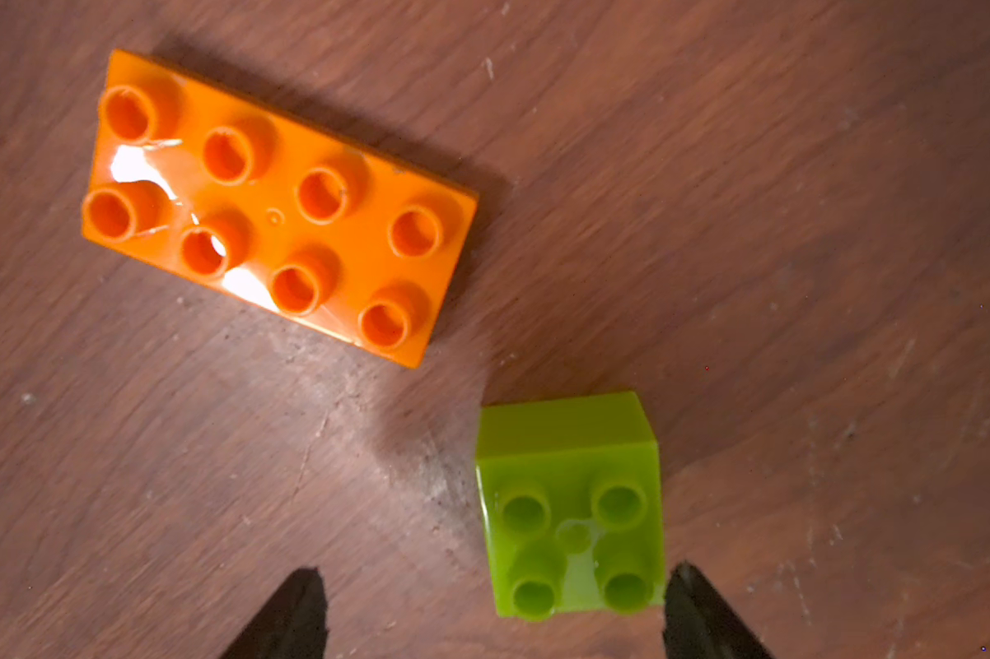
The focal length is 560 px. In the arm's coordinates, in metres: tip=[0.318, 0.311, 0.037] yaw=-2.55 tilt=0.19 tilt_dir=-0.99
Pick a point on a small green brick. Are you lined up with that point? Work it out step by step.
Small green brick: pixel (569, 512)
Going straight down, the gripper lands at: (501, 576)
Error right in the image ≈ 0.012 m
Error up in the image ≈ 0.011 m
Image right, in the arm's axes = (cos(yaw), sin(yaw)) = (cos(-2.55), sin(-2.55)) = (-0.830, -0.558)
Image up, in the arm's axes = (-sin(yaw), cos(yaw)) = (0.558, -0.830)
Move = error right * image right + error up * image up = 0.012 * (-0.830, -0.558) + 0.011 * (0.558, -0.830) = (-0.004, -0.016) m
Target = tip + move = (0.318, 0.311) + (-0.004, -0.016) = (0.314, 0.295) m
Length of the move = sqrt((-0.004)^2 + (-0.016)^2) = 0.016 m
Lined up (within 0.02 m)? 0.016 < 0.02, so yes
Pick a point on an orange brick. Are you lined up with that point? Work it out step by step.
Orange brick: pixel (277, 208)
Going straight down, the gripper lands at: (501, 576)
Error right in the image ≈ -0.040 m
Error up in the image ≈ 0.059 m
Image right, in the arm's axes = (cos(yaw), sin(yaw)) = (cos(-2.55), sin(-2.55)) = (-0.830, -0.558)
Image up, in the arm's axes = (-sin(yaw), cos(yaw)) = (0.558, -0.830)
Move = error right * image right + error up * image up = -0.040 * (-0.830, -0.558) + 0.059 * (0.558, -0.830) = (0.066, -0.027) m
Target = tip + move = (0.318, 0.311) + (0.066, -0.027) = (0.384, 0.284) m
Length of the move = sqrt(0.066^2 + (-0.027)^2) = 0.071 m
Lined up (within 0.02 m)? 0.071 >= 0.02, so no
